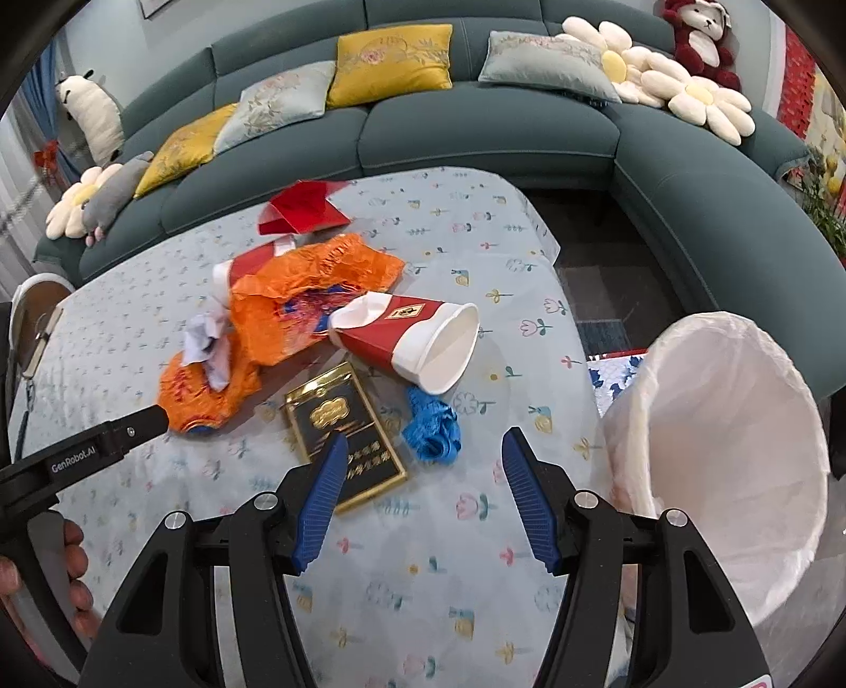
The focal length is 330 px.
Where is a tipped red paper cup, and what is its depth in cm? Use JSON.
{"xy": [407, 338], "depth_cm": 17.6}
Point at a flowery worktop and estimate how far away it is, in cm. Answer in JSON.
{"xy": [434, 572], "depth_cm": 15.7}
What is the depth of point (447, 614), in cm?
14.2
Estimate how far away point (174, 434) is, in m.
0.223
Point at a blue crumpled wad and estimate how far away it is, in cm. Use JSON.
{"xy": [431, 424], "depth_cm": 18.8}
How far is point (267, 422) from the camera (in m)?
0.221
